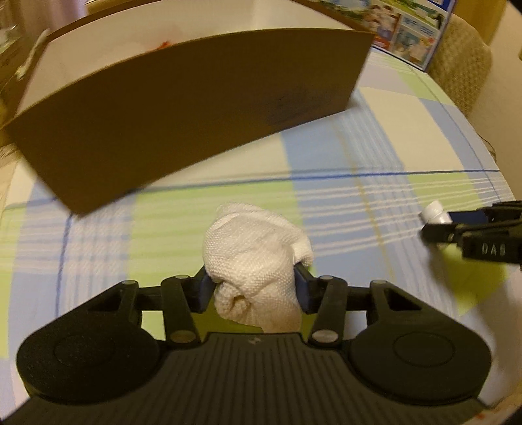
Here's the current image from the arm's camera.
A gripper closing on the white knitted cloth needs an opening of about 4.9 cm.
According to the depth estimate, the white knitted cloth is 12.5 cm from the camera.
